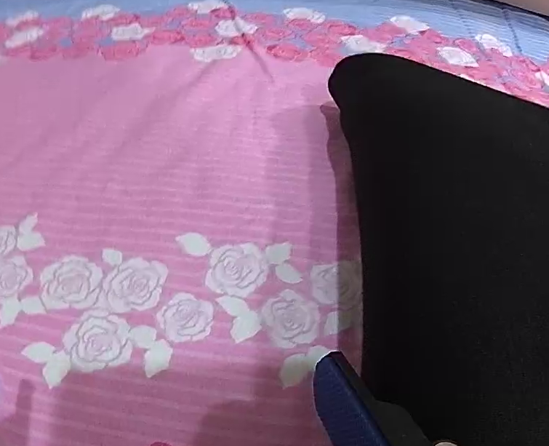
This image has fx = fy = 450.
<question>how far apart the spot at pixel (291, 351) and the spot at pixel (427, 60)
(A) 280 millimeters (B) 424 millimeters</question>
<answer>A</answer>
<question>Looking at this photo, what's the depth of the spot at pixel (222, 174)?
(A) 207 millimeters (B) 105 millimeters</question>
<answer>A</answer>
<question>How much distance separates the camera from the spot at pixel (306, 38)?
(A) 727 millimeters (B) 3407 millimeters (C) 1574 millimeters (D) 336 millimeters</question>
<answer>D</answer>
<question>Taking depth into account, what's the distance between the spot at pixel (222, 174) and the spot at pixel (306, 38)?
(A) 88 millimeters (B) 185 millimeters (C) 392 millimeters</question>
<answer>B</answer>
<question>At what distance from the camera does the spot at pixel (388, 102) appear?
(A) 196 millimeters (B) 708 millimeters (C) 103 millimeters (D) 373 millimeters</question>
<answer>A</answer>
<question>depth from camera for the spot at pixel (291, 351)
(A) 306 millimeters (B) 146 millimeters</question>
<answer>B</answer>
